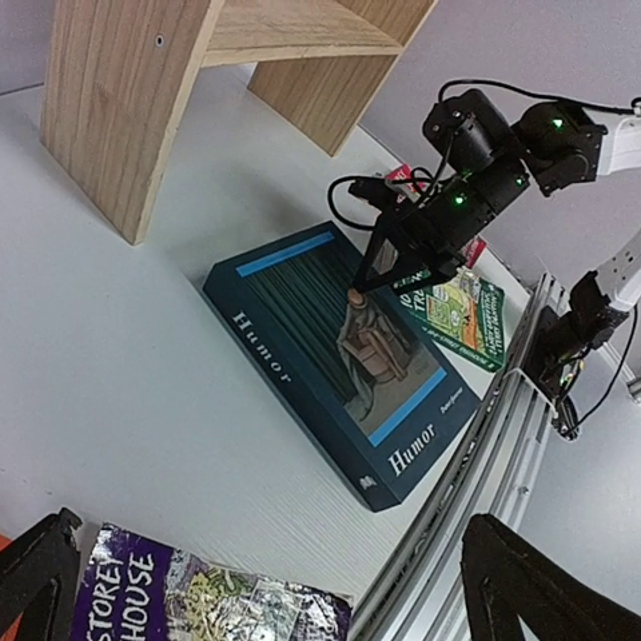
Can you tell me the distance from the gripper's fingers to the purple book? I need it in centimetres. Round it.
23 centimeters.
